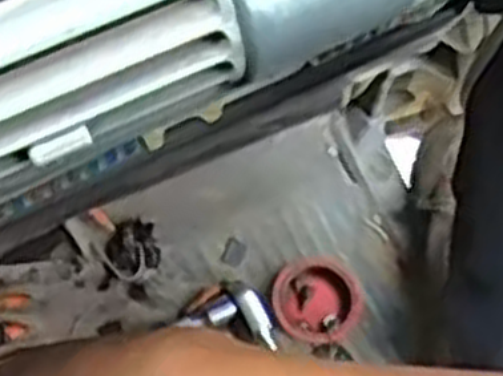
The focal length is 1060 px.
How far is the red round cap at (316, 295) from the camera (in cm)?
93.6
